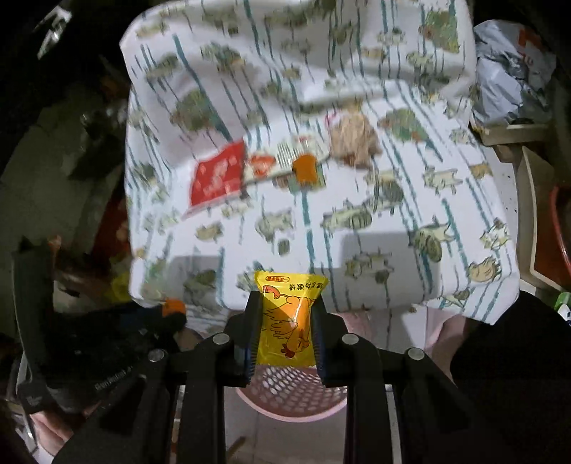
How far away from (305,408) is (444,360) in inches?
11.57

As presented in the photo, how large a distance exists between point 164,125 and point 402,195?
332 mm

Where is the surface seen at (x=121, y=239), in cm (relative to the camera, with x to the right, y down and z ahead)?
(-45.9, -0.2, 49.0)

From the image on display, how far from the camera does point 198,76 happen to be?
0.680 feet

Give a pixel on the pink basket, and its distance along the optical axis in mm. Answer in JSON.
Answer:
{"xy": [289, 396], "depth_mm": 325}

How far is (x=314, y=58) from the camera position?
235mm

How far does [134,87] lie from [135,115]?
82 millimetres

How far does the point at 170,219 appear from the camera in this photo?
0.312m

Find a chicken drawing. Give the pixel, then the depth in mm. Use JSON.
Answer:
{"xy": [288, 321], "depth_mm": 108}

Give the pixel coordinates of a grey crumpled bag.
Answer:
[506,74]

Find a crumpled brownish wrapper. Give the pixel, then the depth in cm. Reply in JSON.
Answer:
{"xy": [352, 137], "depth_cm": 19.2}

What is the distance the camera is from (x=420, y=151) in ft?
0.704

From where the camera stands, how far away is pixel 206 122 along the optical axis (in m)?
0.278

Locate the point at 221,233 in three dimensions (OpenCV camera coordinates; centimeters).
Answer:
(-7.9, -0.8, 26.4)

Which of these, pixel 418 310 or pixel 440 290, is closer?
pixel 440 290

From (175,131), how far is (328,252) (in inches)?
11.13

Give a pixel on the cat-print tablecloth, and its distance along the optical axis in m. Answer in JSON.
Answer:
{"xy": [375, 221], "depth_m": 0.206}

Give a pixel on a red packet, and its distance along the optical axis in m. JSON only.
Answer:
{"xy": [217, 175], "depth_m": 0.298}

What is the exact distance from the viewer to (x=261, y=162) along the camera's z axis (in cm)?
27.1

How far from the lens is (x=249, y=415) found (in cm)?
45.9

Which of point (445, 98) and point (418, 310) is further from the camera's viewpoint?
point (418, 310)

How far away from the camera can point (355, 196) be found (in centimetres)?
22.3

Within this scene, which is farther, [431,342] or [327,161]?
[431,342]
